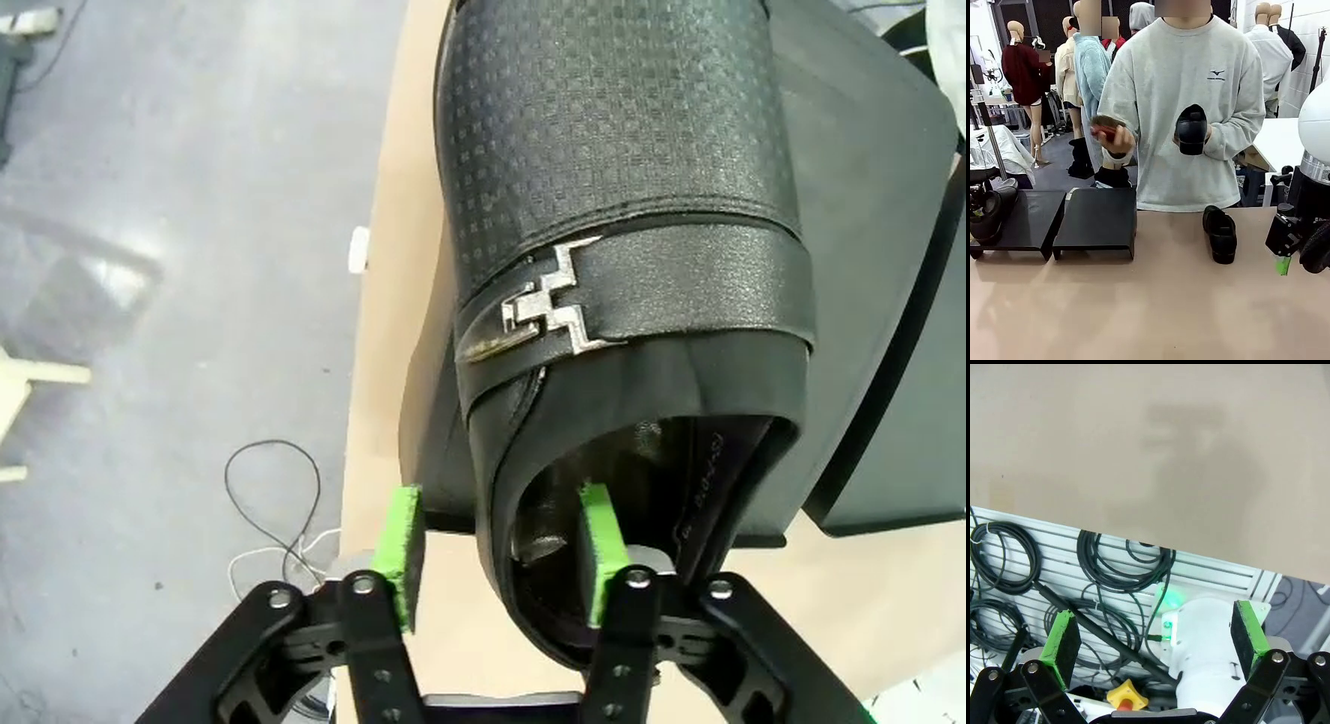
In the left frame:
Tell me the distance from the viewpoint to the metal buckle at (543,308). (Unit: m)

I'd estimate 0.105 m.

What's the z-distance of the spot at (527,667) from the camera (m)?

About 0.329 m from the camera.

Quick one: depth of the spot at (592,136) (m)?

0.105 m.

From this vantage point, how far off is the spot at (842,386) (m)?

It's 0.222 m away.

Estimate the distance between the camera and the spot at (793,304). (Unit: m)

It's about 0.097 m away.

